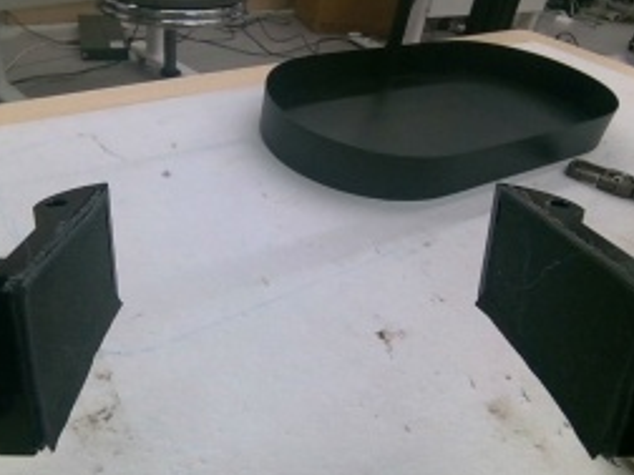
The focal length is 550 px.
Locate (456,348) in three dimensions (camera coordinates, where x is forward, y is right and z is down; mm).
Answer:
(243, 58, 47)

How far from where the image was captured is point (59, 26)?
2.183 m

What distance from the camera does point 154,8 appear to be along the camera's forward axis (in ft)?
3.252

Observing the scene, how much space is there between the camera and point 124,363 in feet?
0.670

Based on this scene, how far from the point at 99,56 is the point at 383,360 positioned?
206.7 cm

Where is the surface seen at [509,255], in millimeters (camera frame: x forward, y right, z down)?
(110, 37, 3)

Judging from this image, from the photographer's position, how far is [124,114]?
0.362 metres

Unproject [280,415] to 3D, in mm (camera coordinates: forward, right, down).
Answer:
(200, -14, 64)

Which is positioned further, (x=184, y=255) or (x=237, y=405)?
(x=184, y=255)

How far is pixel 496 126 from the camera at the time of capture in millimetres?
440

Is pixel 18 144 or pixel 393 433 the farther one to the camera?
pixel 18 144

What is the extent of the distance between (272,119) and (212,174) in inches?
2.11

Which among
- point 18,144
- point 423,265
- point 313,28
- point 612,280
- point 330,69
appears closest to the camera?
point 612,280

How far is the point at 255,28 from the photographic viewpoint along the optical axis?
2493 millimetres

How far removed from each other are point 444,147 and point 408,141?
0.026 meters

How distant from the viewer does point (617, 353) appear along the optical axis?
0.080m

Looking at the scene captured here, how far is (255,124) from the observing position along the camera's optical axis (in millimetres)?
378

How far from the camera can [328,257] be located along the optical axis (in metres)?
0.277

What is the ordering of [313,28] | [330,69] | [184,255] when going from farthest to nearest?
[313,28]
[330,69]
[184,255]

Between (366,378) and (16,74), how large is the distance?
1.983m

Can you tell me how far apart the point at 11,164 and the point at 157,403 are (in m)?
0.183

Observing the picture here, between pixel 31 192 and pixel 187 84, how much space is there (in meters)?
0.181

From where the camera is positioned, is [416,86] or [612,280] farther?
[416,86]
